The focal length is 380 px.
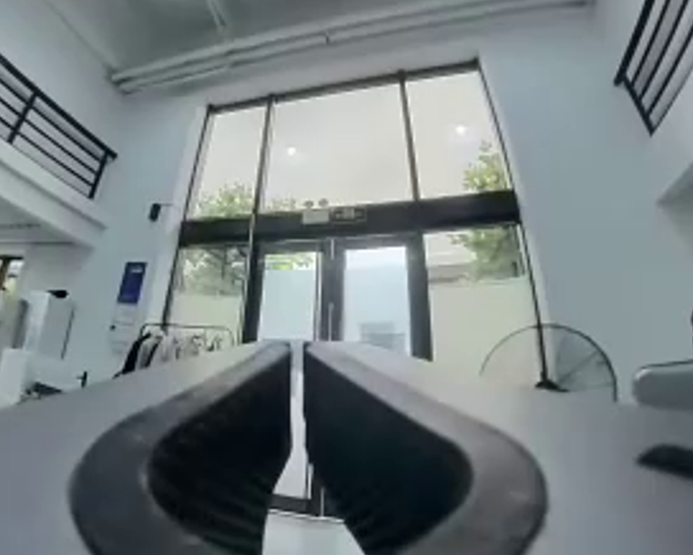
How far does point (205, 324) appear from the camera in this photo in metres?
3.798

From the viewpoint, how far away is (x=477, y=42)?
12.206ft

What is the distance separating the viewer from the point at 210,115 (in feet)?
14.705

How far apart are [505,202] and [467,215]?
0.377m

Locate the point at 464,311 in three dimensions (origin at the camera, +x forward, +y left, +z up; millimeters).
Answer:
(3401, -1009, -317)

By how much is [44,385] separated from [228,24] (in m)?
4.771

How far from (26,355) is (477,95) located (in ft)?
18.070

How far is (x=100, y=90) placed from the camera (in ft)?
13.038

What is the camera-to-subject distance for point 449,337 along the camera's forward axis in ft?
11.094

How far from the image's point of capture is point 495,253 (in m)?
3.458

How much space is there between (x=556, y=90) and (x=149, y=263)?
4605 mm

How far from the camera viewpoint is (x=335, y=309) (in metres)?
3.615

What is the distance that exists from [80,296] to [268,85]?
3400 millimetres

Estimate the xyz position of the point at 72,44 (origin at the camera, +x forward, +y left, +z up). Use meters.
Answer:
(3.390, 3.419, 2.690)

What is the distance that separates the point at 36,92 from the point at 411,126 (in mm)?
4209

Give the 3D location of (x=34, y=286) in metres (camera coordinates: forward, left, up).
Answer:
(4.059, 3.864, -0.378)

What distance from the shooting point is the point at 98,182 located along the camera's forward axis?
412.6 centimetres

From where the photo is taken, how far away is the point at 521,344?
3.213 metres
